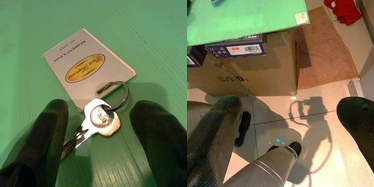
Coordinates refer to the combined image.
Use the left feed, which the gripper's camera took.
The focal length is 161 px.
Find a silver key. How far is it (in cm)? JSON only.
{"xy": [97, 120], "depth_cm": 11.0}
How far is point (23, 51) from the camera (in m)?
0.197
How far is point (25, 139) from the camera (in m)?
0.065
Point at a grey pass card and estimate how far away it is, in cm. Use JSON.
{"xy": [85, 67], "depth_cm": 14.3}
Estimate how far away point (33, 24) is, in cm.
22.3
